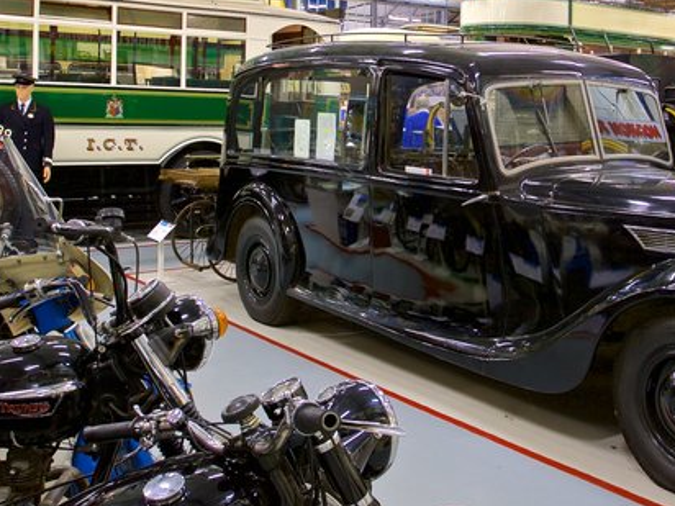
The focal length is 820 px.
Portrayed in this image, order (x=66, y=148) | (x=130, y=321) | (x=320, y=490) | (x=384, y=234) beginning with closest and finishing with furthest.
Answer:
(x=320, y=490) < (x=130, y=321) < (x=384, y=234) < (x=66, y=148)

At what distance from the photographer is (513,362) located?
3.33 meters

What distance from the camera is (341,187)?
434 cm

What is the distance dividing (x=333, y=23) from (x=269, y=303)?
4.94m

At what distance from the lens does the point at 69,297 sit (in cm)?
277

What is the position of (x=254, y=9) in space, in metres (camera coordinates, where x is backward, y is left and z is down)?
(-8.61, 0.86, -2.59)

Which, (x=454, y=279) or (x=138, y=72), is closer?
(x=454, y=279)

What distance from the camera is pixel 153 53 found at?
8122mm

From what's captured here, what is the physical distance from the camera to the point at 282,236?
476 cm

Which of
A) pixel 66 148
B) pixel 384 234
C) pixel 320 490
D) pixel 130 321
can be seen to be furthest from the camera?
pixel 66 148

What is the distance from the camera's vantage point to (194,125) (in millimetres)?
8250

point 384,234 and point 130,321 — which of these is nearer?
point 130,321

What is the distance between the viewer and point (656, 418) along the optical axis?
2896 mm

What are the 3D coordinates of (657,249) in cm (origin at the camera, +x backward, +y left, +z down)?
(-304, -122, -1)

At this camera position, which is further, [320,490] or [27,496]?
[27,496]

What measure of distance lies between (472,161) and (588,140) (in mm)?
585

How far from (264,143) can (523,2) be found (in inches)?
194

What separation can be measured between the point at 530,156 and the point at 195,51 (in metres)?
5.50

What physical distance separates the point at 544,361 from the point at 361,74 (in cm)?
184

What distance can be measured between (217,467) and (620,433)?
2.40 metres

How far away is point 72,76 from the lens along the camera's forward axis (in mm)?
7710

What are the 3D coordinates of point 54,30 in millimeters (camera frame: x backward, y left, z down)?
(-7645, 2578, -2061)

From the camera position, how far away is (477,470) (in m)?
3.08
